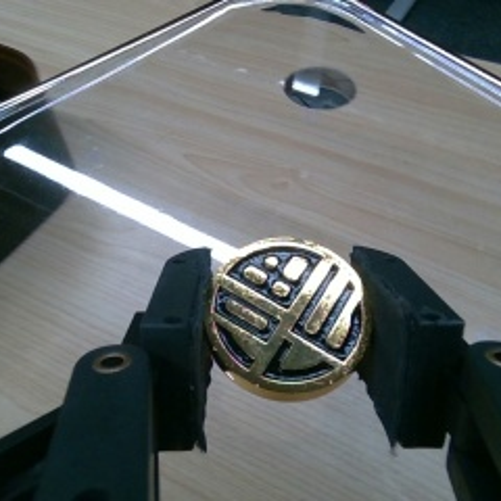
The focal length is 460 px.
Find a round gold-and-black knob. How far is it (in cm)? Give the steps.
Position in the image: (284, 314)
Endpoints: (211, 318), (370, 318)
Apparent size = 370 - 211 = 159 px
Physical size: about 3.0 cm
Depth = focal length * physical size / apparent size = 460 * 3.0 / 159 = 8.7 cm
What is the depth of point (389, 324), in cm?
7.7
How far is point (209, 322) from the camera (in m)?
0.09
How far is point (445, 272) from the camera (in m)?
0.22
